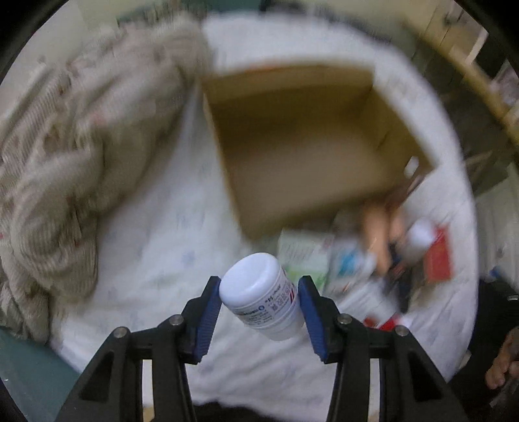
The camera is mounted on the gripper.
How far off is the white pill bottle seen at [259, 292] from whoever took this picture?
About 9.8 cm
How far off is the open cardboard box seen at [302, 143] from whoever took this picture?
About 32.0 cm
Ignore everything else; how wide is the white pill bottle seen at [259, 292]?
About 3.6 cm
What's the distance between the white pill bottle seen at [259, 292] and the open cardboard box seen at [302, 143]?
About 29.5 cm
